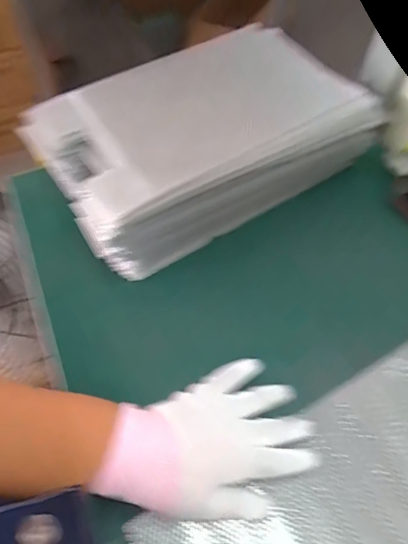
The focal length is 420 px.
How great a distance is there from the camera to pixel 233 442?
33.2 centimetres

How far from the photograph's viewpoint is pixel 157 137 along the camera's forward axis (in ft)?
1.567

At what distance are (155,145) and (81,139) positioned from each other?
0.085 meters

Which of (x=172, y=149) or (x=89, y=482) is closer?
(x=89, y=482)

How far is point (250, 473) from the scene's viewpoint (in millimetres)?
328

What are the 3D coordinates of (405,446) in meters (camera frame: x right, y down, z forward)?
(0.172, 0.149, 0.359)

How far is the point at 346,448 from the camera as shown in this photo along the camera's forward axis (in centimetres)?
35.9

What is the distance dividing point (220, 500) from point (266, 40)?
57.2 cm

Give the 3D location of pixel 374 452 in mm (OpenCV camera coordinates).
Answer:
(145, 153, 357)

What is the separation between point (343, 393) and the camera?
1.252 feet

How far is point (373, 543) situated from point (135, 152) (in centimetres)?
41.7

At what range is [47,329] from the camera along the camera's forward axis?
75.8cm

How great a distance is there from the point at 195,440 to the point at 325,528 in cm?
12.4

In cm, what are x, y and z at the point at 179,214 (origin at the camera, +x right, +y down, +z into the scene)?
(-2.5, -5.9, 43.2)

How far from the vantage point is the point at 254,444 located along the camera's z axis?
34.2 centimetres

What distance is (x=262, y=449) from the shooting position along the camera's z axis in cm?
34.3

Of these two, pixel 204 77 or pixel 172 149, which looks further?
pixel 204 77

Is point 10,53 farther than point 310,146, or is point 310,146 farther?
point 10,53

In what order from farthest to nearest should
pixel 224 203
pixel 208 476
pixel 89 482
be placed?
pixel 224 203 → pixel 208 476 → pixel 89 482

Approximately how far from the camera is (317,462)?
13.80 inches

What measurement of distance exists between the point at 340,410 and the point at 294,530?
0.104 meters

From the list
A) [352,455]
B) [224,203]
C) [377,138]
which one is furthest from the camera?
[377,138]

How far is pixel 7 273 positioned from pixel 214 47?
52.5cm
